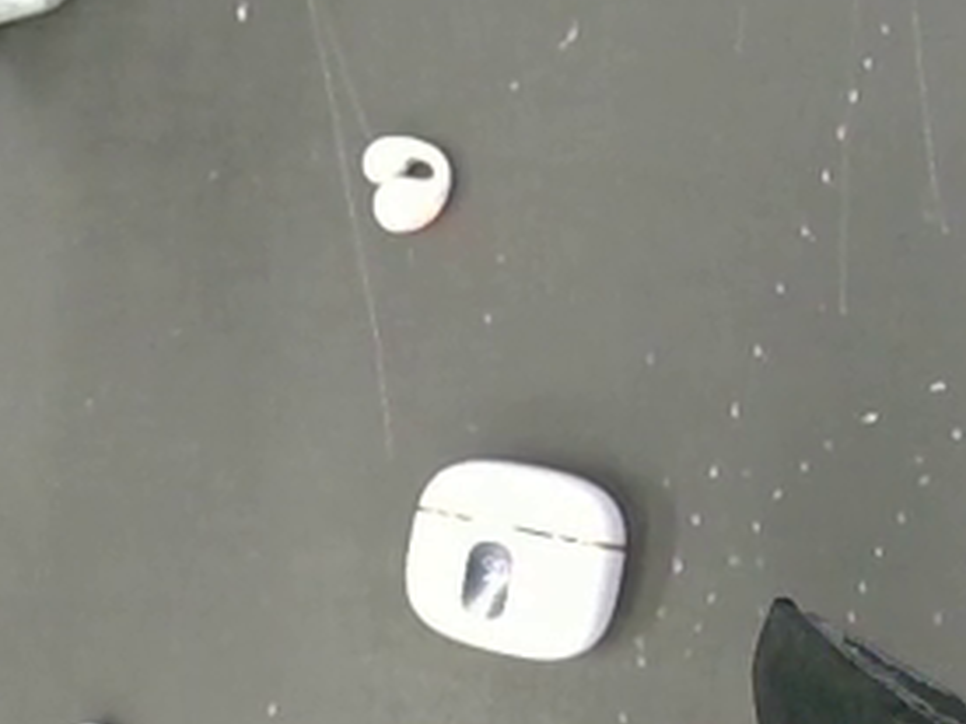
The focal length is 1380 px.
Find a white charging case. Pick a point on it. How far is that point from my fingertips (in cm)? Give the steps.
Where the fingertips would meet: at (346, 638), depth ≈ 14.9 cm
White charging case: at (516, 543), depth ≈ 32.1 cm
Forward = object depth − fingertip depth = 32.1 − 14.9 = 17.2 cm
Right of the fingertips ≈ 3.5 cm
Down from the fingertips ≈ 0.1 cm
Distance = √(forward² + right² + down²) = √(17.2² + 3.5² + 0.1²) = 17.6 cm
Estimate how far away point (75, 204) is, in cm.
44.6
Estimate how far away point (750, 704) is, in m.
0.312
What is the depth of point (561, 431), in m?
0.346
